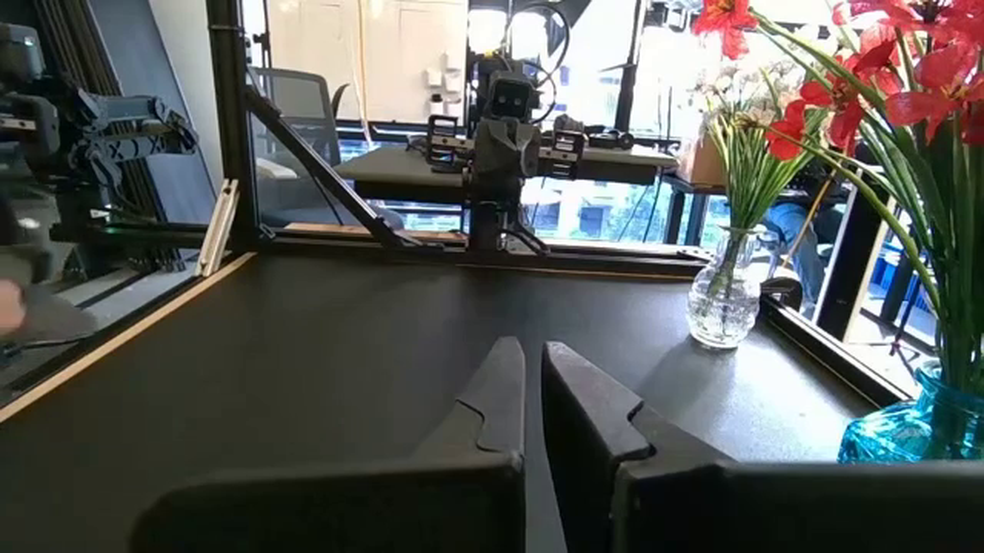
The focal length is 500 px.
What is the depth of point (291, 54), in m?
3.211
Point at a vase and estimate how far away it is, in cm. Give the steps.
Location: (723, 300)
Edge pixels: (719, 348), (731, 227)
Apparent span = √((731 - 719)² + (348 - 227)²) = 122 px
Real span ≈ 13.2 cm
Distance from the camera = focal length · real span / apparent span = 500 · 13.2 / 122 = 54.1 cm
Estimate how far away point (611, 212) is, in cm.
334.6
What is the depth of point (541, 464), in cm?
35.3
